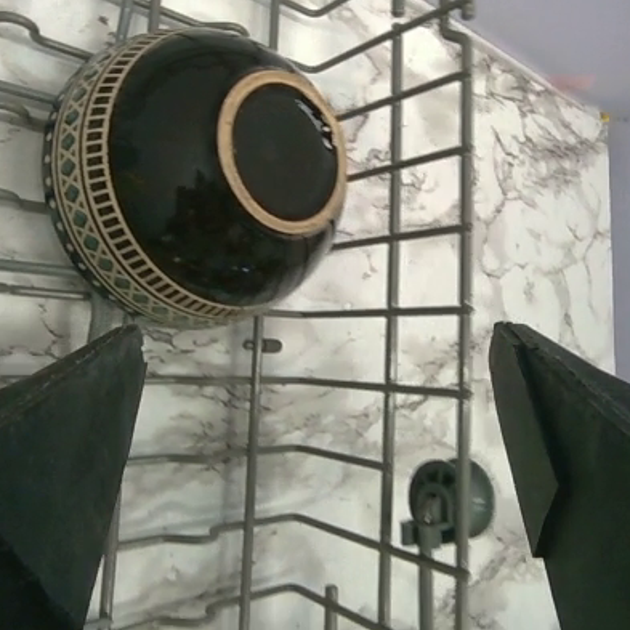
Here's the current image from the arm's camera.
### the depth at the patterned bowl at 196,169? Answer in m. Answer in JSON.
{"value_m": 0.185}

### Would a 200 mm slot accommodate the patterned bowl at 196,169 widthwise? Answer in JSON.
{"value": true}

